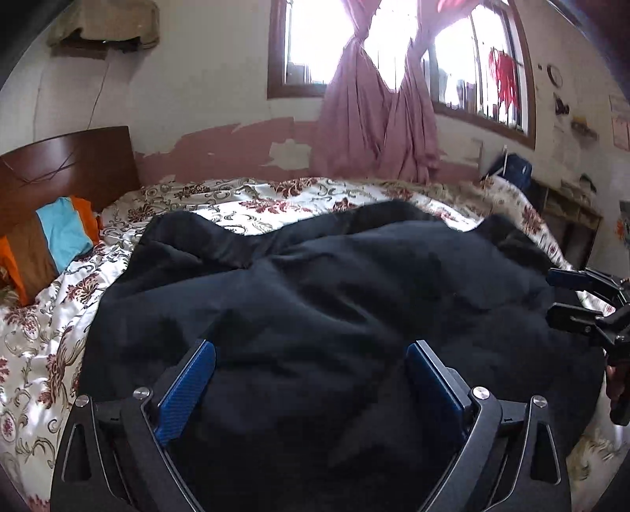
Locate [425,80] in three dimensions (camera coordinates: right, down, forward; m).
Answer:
(0.622, -1.047, 0.885)

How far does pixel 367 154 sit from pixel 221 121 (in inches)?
31.05

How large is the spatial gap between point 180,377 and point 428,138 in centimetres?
134.8

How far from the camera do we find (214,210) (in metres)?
0.570

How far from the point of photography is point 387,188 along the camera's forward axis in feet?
3.235

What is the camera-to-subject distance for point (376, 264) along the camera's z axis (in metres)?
0.141

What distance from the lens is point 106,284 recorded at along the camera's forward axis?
407 mm

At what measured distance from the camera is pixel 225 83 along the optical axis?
0.928m

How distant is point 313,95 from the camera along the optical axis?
3.233 ft

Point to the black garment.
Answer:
(315, 276)

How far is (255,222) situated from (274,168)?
0.808 m

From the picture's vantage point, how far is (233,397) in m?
0.095

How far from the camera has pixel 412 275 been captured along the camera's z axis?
0.136 metres

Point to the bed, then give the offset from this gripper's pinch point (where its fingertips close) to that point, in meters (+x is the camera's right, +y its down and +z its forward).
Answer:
(276, 205), offset (-0.089, -0.213, 0.473)

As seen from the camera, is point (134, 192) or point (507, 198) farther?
point (134, 192)

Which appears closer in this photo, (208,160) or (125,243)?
(125,243)

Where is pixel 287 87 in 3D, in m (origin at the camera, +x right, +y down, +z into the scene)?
(-0.120, -0.951, 0.962)

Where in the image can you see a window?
(315,39)

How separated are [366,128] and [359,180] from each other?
27.3 centimetres

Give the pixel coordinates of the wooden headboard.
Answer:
[79,166]

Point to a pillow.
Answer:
(51, 240)

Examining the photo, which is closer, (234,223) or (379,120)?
(234,223)

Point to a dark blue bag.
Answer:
(512,169)
